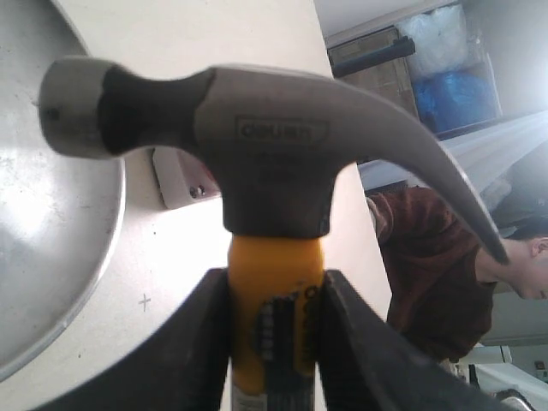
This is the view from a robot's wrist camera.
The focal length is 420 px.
> Who's closer to the camera, the plate located at 51,258 or the surface at 332,39?
the plate located at 51,258
> what's the real distance the hammer located at 266,145 to the plate located at 51,258
I need it in centimeters.
approx. 15.2 cm
> what depth is the hammer located at 266,145 at
I need it in centimeters.
approx. 8.5 cm
> the depth at the surface at 100,357? I need it in centimeters.
approx. 21.3 cm
> Please tell me the depth of the surface at 521,83 as seen from the camera. I need it in centimeters.
approx. 305.7 cm
> Say the depth of the surface at 527,321. I need it in centimeters.
approx. 307.6 cm
